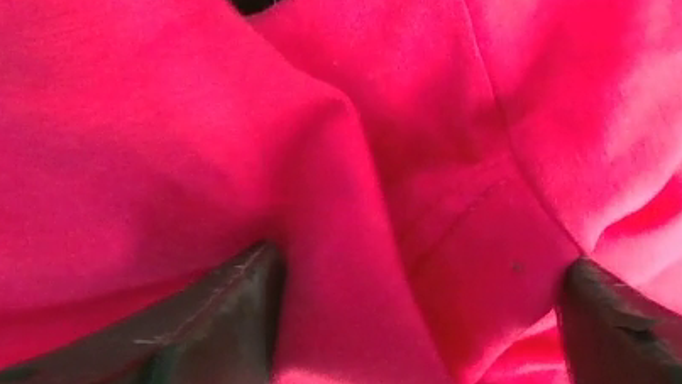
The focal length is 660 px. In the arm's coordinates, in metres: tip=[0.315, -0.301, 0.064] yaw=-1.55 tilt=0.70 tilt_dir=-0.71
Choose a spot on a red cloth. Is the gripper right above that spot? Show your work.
Red cloth: pixel (498, 102)
Spot straight below the gripper: (422, 262)
Gap right in the image ≈ 0.015 m
Gap up in the image ≈ 0.037 m
Image right, in the arm's axes = (cos(yaw), sin(yaw)) = (cos(-1.55), sin(-1.55)) = (0.021, -1.000)
Image up, in the arm's axes = (-sin(yaw), cos(yaw)) = (1.000, 0.021)
Move = gap right · image right + gap up · image up = 0.015 · (0.021, -1.000) + 0.037 · (1.000, 0.021) = (0.037, -0.014) m
Goal = tip + move = (0.315, -0.301) + (0.037, -0.014) = (0.352, -0.315) m
Distance to move = √(0.037² + (-0.014)²) = 0.040 m
Lined up (within 0.02 m)? 0.040 ≥ 0.02, so no
